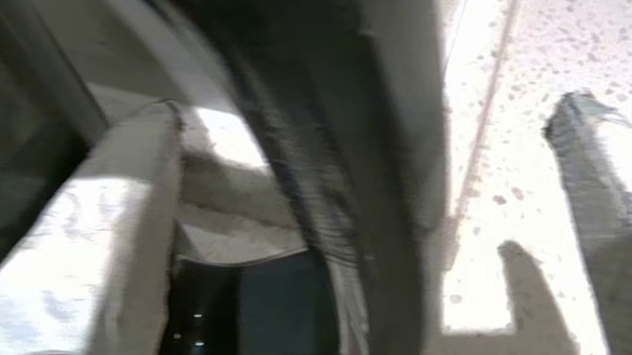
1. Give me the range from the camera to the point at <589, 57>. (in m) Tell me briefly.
The depth of the point at <589, 57> is 0.267 m.
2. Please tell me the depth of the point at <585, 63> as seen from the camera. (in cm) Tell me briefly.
In this image, the depth of the point at <585, 63> is roughly 26.5 cm.
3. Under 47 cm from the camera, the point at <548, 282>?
yep
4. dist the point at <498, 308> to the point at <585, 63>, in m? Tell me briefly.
Going straight from the point at <498, 308> to the point at <585, 63> covers 0.105 m.
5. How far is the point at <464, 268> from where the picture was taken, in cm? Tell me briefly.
The point at <464, 268> appears at a camera distance of 22.8 cm.
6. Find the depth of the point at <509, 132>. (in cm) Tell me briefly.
The depth of the point at <509, 132> is 25.2 cm.
